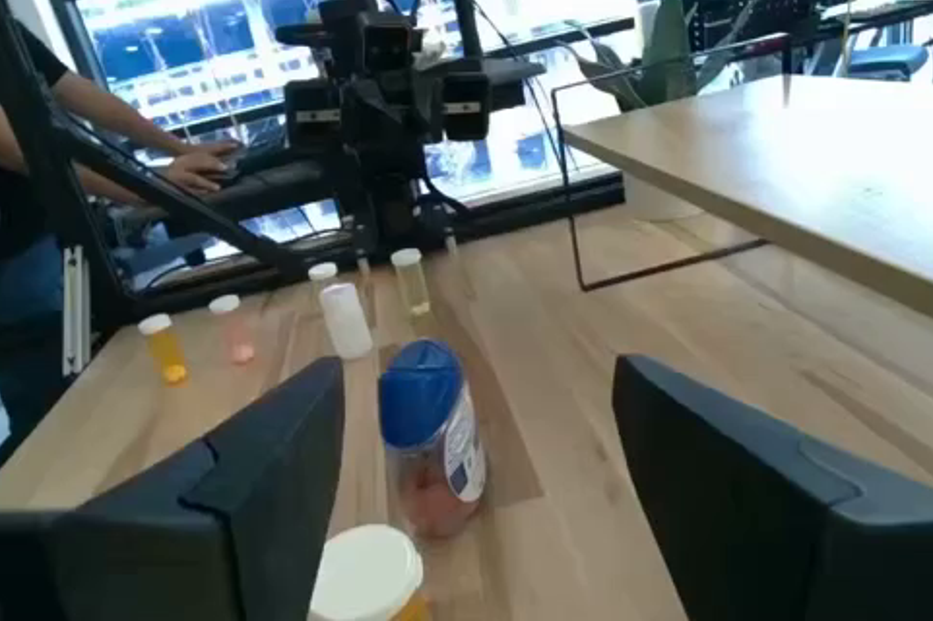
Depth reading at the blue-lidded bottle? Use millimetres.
It's roughly 311mm from the lens.
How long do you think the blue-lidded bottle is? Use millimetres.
About 101mm, I think.
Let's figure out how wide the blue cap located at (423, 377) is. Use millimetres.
That'd be about 40mm.
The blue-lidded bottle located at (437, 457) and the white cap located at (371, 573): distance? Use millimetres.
~83mm
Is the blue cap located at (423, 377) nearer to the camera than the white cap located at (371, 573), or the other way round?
The white cap is nearer.
